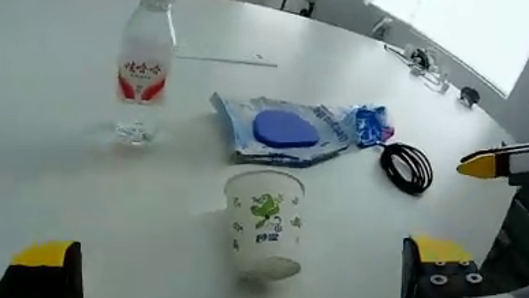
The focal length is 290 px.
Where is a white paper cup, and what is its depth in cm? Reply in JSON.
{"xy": [263, 226], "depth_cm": 20.5}
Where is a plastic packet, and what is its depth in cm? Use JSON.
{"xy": [282, 130], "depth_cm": 40.1}
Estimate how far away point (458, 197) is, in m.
0.423
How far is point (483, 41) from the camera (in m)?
1.642
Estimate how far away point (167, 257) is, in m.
0.212
